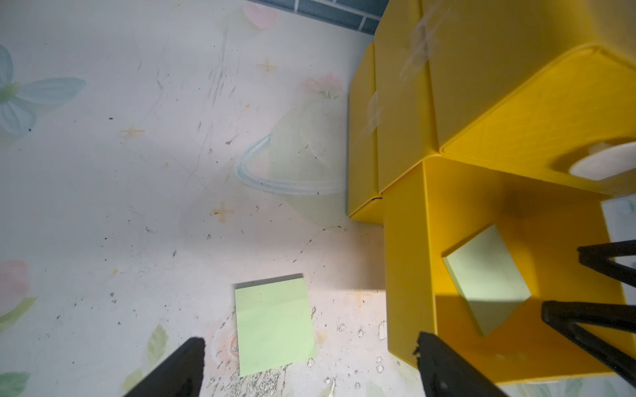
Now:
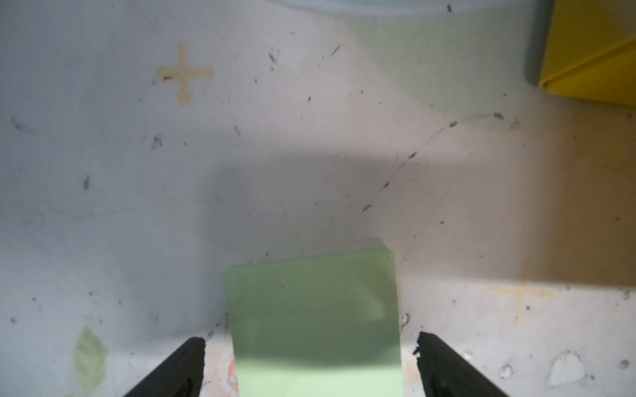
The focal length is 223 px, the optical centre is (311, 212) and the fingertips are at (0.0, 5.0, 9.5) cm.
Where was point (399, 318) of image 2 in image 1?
[311, 309]
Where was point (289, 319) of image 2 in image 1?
[262, 311]
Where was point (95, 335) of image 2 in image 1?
[163, 328]
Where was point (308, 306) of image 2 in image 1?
[271, 303]
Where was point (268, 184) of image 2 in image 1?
[254, 252]
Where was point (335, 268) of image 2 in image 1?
[282, 286]
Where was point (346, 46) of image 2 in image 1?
[284, 203]
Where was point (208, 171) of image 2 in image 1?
[229, 248]
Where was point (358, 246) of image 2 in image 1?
[292, 277]
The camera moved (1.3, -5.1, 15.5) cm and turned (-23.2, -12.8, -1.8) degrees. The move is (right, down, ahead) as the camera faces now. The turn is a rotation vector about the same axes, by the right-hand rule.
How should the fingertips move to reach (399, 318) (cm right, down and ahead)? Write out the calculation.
Same point in image 1: (311, 309)
Lens distortion: small
With the camera's turn undone = (311, 309) rotated by (23.2, 12.8, 1.8) degrees = (359, 215)
Disparity in y = 215 - 318 = -103 px
Pixels from centre = 215 - 212 = 3 px
Depth = (focal length * move down - pixels from centre * move ahead) / disparity = (223 * (-5.1) - 3 * 15.5) / (-103) = (-1137.3 - 46.5) / (-103) = -1183.8 / (-103) = 11.5 cm
Right of the camera: about 4.6 cm
Down from the camera: about 5.1 cm
From the fingertips = (right, down, depth) - fingertips = (4.6, 5.1, 11.5) - (0.0, 5.0, 9.5) = (4.6, 0.1, 2.0) cm
Between the fingers? no
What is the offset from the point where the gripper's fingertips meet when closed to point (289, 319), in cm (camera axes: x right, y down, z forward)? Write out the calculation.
Same point in image 1: (262, 311)
Lens distortion: small
With the camera's turn undone = (262, 311) rotated by (23.2, 12.8, 1.8) degrees = (314, 213)
Disparity in y = 213 - 319 = -106 px
Pixels from centre = 213 - 212 = 1 px
Depth = (focal length * move down - pixels from centre * move ahead) / disparity = (223 * (-5.1) - 1 * 15.5) / (-106) = (-1137.3 - 15.5) / (-106) = -1152.8 / (-106) = 10.9 cm
Right of the camera: about -1.0 cm
Down from the camera: about 4.9 cm
From the fingertips = (right, down, depth) - fingertips = (-1.0, 4.9, 10.9) - (0.0, 5.0, 9.5) = (-1.0, -0.1, 1.4) cm
Between the fingers? maybe
